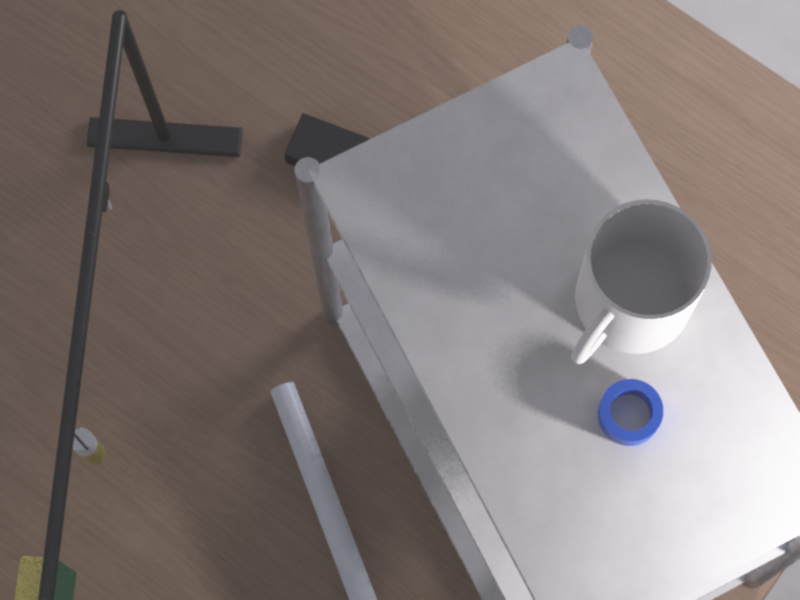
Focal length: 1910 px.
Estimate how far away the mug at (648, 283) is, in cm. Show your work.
True size ≈ 9.3 cm
Edges: (578, 279), (704, 287)
Apparent size = √((704 - 578)² + (287 - 279)²) = 126 px
Depth = focal length × true size / apparent size = 1910 × 9.3 / 126 = 141.0 cm
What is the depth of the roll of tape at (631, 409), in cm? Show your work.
True size ≈ 5.1 cm
Edges: (615, 442), (645, 382)
Apparent size = √((645 - 615)² + (442 - 382)²) = 67 px
Depth = focal length × true size / apparent size = 1910 × 5.1 / 67 = 145.4 cm
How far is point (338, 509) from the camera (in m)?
1.867
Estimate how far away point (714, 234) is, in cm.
195.9
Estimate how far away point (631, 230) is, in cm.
144.8
